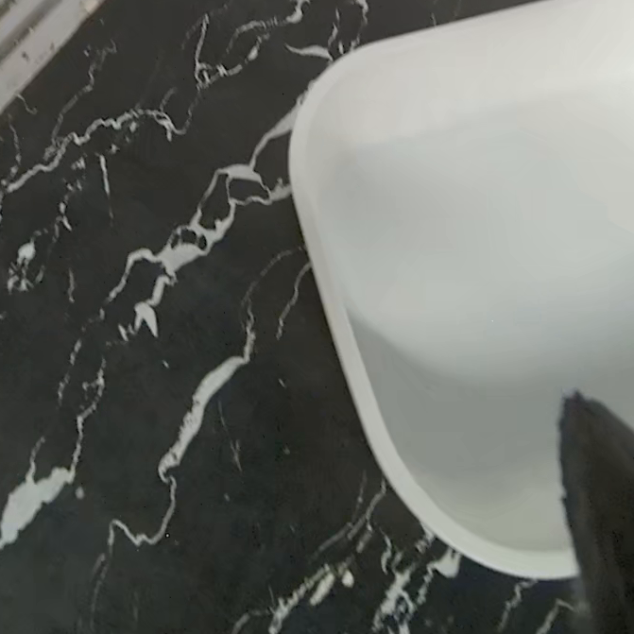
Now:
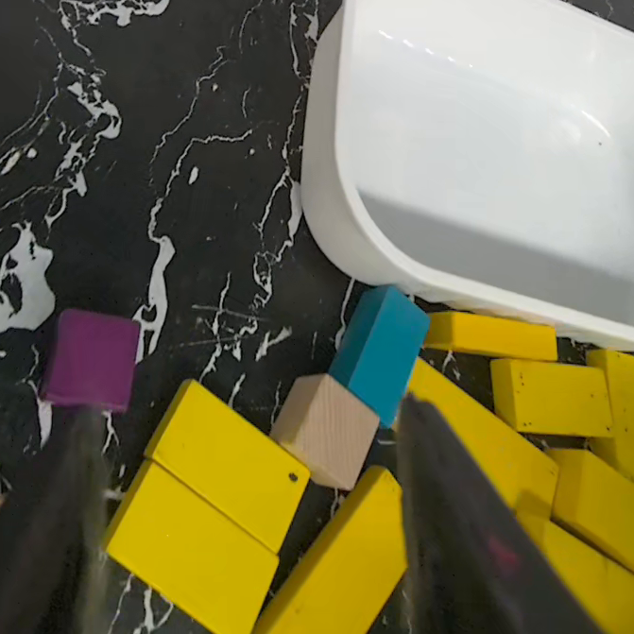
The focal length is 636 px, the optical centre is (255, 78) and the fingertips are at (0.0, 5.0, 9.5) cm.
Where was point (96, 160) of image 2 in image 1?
[427, 609]
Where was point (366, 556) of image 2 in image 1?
out of view
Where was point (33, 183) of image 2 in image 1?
[346, 628]
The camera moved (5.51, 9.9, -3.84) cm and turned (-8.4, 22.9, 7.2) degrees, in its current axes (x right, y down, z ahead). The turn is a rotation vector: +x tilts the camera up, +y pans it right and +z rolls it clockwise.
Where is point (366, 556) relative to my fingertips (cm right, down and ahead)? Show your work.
Match in image 1: out of view, so can't triangulate
Depth ≈ 24.2 cm
Right of the camera ≈ 4.2 cm
Down from the camera ≈ 17.1 cm
Offset = (right, down, depth) − fingertips = (4.2, 17.1, 24.2) − (0.0, 5.0, 9.5) = (4.2, 12.1, 14.7) cm
Would the fingertips close on that exact spot? no
